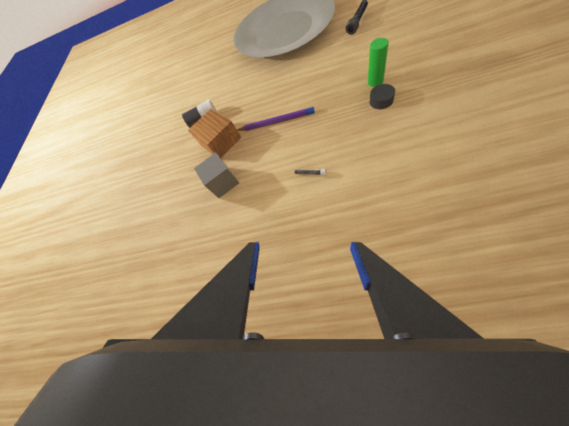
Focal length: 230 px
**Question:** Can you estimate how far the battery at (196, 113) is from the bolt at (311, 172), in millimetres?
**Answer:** 215 millimeters

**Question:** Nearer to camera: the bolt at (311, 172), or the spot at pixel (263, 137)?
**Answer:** The bolt at (311, 172)

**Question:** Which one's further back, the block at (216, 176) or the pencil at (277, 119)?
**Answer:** The pencil

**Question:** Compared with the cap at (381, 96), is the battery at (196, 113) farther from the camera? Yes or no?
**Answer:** Yes

